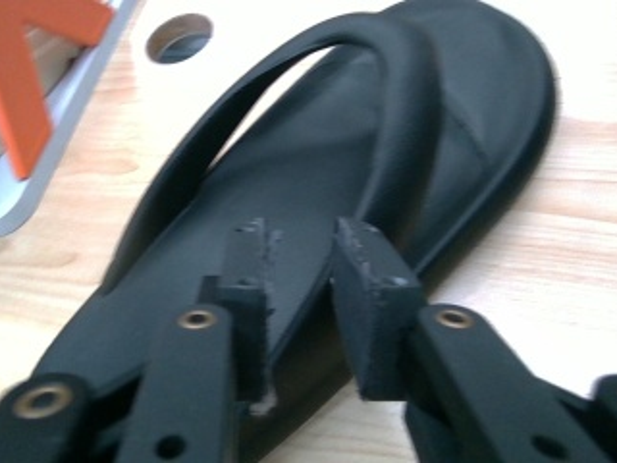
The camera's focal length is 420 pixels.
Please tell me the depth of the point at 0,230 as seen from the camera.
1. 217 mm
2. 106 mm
1
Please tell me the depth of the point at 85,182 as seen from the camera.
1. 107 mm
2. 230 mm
2
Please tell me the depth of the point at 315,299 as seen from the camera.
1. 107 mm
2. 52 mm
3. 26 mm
1
